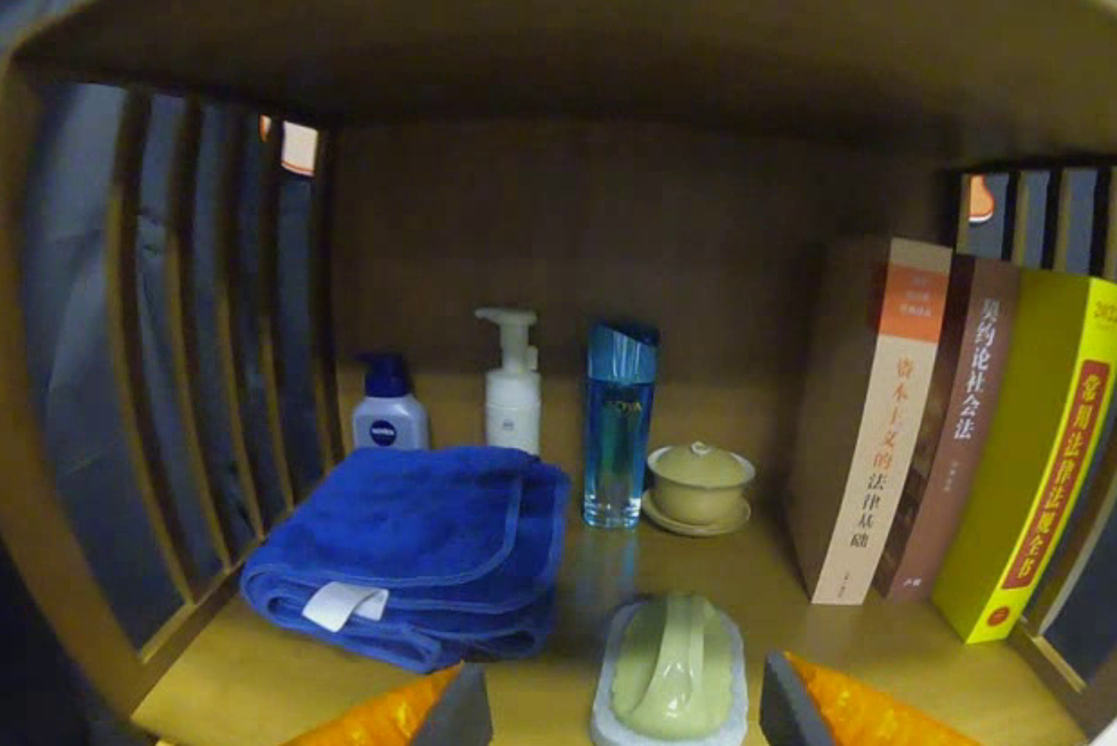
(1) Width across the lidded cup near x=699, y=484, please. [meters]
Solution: Around 0.080m across.
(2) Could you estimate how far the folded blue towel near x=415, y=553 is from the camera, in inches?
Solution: Somewhere near 12.3in.
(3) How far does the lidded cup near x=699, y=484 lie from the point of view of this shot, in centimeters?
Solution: 43.5cm, roughly.
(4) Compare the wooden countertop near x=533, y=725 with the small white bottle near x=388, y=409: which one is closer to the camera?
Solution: The wooden countertop, by the look of it.
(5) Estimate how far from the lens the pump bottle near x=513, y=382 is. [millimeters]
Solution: Looks like 453mm.
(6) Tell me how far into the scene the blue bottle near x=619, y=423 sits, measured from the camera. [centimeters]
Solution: The depth is 44.7cm.
